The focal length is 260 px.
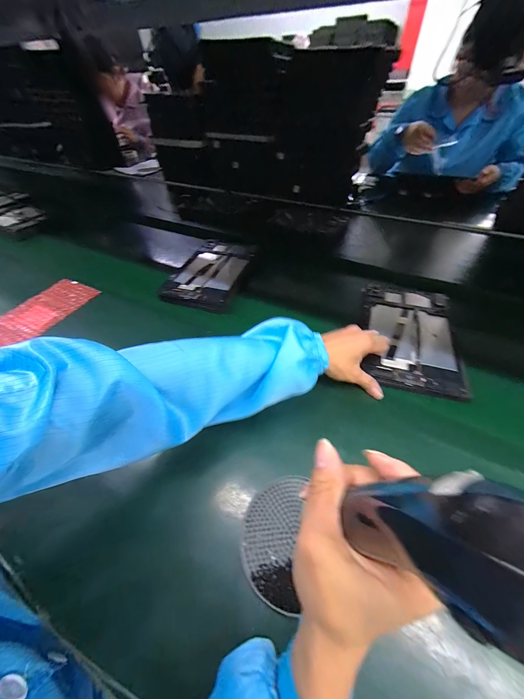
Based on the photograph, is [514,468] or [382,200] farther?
[382,200]

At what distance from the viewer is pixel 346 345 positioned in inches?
14.17

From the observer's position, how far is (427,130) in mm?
842

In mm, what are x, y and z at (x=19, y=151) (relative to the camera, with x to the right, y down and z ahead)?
(-1644, -1348, 1793)

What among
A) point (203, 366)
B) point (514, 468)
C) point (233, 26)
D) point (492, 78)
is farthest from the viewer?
point (492, 78)

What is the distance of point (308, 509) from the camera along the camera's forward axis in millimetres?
154

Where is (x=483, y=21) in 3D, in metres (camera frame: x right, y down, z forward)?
(0.610, -0.902, 0.710)

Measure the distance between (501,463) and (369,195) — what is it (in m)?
0.879

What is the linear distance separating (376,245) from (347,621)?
75.9 centimetres

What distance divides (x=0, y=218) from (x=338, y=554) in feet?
4.270

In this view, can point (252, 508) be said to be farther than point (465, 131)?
No

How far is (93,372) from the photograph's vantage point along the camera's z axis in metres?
0.228

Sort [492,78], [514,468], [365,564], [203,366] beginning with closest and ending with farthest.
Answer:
1. [365,564]
2. [203,366]
3. [514,468]
4. [492,78]

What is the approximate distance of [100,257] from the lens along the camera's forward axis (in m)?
0.776

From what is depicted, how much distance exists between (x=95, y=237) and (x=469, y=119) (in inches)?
53.99

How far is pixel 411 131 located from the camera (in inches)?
33.63

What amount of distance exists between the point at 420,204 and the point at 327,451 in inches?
40.54

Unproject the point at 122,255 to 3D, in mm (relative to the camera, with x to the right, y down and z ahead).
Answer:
(-424, -288, 804)

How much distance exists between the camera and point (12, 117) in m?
1.706

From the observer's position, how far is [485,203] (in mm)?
822

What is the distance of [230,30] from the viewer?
2.424 feet

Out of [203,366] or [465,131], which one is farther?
[465,131]

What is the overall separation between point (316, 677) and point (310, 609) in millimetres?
35
